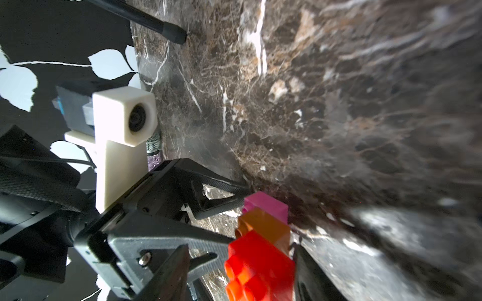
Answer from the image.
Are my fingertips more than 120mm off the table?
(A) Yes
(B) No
(B)
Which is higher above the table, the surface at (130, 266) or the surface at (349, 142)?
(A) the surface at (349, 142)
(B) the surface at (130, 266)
(B)
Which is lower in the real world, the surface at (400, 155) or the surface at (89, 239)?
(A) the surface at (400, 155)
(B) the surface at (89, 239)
(A)
